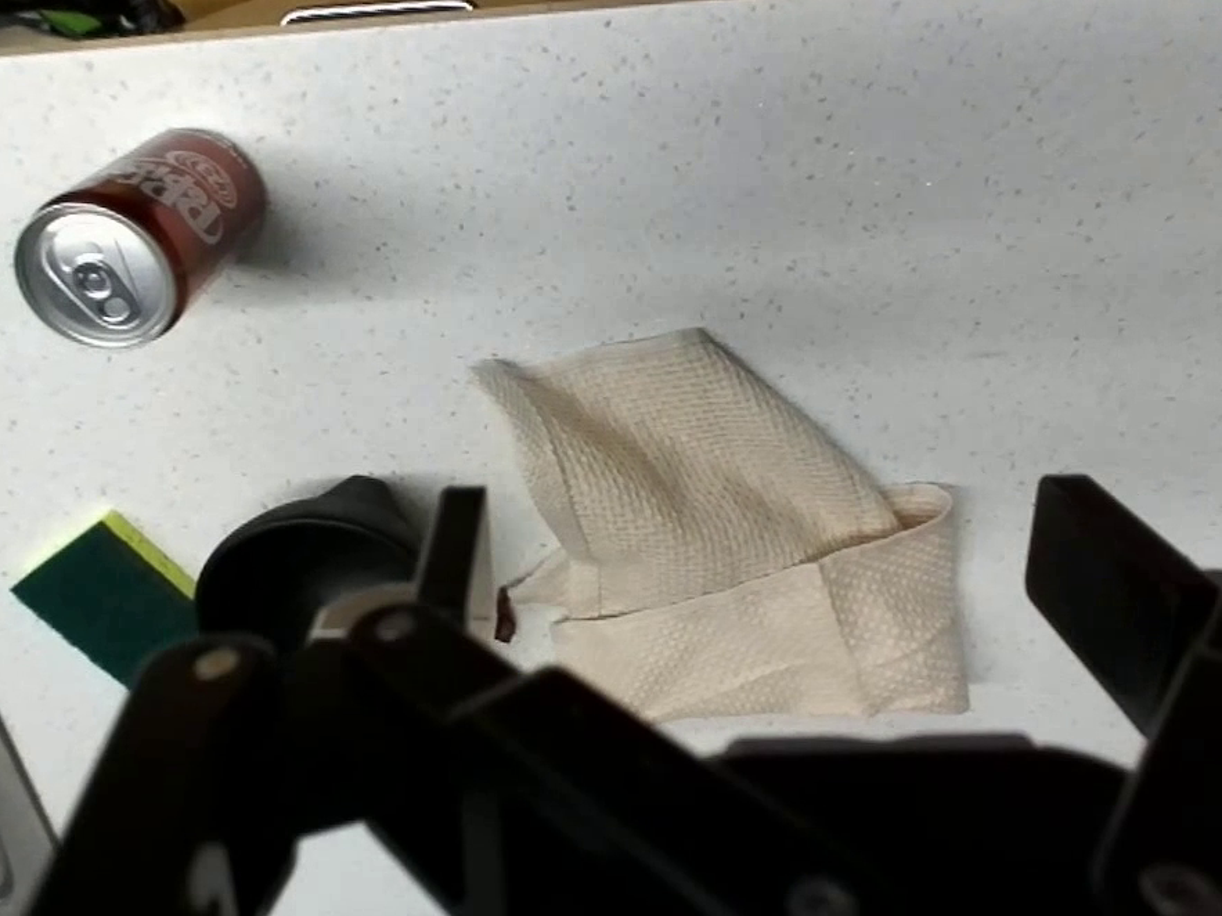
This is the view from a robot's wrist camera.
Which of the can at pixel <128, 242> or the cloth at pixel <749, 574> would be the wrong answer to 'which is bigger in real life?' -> the can
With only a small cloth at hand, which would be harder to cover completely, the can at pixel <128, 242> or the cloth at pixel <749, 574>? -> the cloth
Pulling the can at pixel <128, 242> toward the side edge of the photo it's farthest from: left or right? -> right
